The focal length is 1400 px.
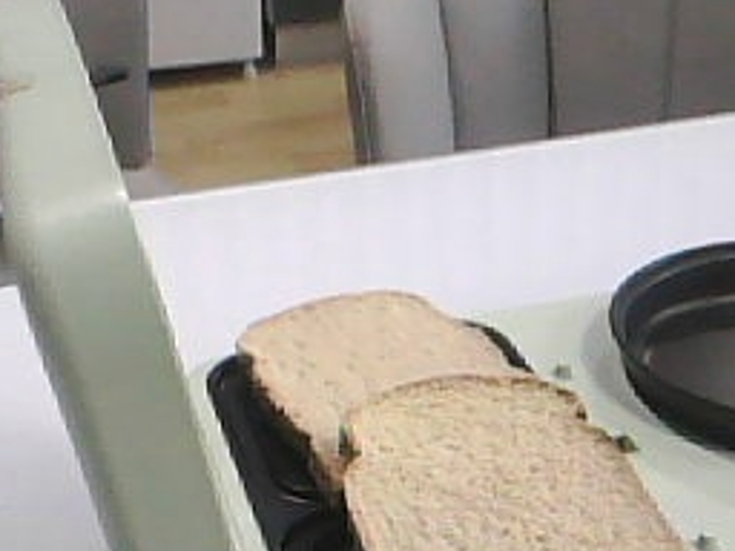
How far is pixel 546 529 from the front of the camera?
476mm

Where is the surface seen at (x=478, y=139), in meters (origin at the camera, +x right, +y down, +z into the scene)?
(0.113, -0.140, 1.463)

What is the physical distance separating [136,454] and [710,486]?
267 millimetres

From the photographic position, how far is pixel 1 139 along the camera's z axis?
384 mm

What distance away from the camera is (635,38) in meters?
1.459

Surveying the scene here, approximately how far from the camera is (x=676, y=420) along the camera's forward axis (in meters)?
0.561

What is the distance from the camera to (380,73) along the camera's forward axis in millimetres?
1337

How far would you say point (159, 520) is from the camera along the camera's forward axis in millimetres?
345

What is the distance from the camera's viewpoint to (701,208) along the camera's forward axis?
0.891 metres

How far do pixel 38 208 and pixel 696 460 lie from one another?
1.000 ft

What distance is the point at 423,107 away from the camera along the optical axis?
1394mm

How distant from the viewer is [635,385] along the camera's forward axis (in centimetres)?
57.7

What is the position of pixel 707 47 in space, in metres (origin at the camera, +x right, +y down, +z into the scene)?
(0.337, -0.226, 1.436)

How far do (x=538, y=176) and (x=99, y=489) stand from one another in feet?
2.086

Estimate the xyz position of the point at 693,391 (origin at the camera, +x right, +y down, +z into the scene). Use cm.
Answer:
(12.6, 4.5, 55.2)

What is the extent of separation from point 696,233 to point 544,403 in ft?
1.187
